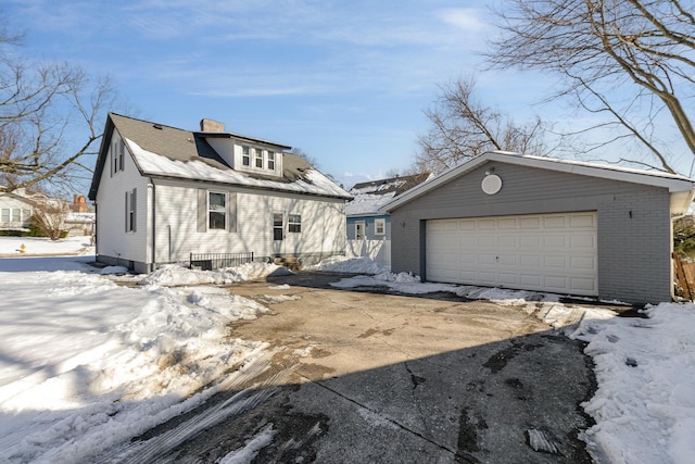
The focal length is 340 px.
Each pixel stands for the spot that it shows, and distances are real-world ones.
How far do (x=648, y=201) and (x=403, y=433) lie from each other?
8.55m

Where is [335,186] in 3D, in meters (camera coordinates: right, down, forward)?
(-0.74, -2.68, 19.98)

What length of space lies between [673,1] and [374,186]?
24139 millimetres

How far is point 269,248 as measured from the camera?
16203mm

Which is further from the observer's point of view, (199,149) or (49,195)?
(49,195)

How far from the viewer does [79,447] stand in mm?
2613

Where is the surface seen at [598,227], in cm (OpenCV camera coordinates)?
(631, -11, 852)

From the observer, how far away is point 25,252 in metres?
24.5

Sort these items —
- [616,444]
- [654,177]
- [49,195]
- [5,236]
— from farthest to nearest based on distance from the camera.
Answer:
[5,236] → [49,195] → [654,177] → [616,444]

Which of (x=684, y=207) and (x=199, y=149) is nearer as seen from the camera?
(x=684, y=207)

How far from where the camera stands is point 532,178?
31.4 feet

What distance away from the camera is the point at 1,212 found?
3769 cm

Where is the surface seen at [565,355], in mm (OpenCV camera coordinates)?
(3071, 1746, 4789)

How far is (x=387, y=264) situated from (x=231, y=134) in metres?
10.6

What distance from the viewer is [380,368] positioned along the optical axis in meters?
4.30

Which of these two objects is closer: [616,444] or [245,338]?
[616,444]

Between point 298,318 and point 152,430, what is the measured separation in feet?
12.9

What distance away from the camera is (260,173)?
55.1ft

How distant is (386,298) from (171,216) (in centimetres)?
903

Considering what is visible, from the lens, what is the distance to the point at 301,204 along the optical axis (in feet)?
57.7

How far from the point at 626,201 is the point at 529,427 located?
301 inches

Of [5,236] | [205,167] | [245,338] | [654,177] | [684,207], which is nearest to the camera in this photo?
[245,338]

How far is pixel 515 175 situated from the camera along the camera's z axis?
32.5 ft
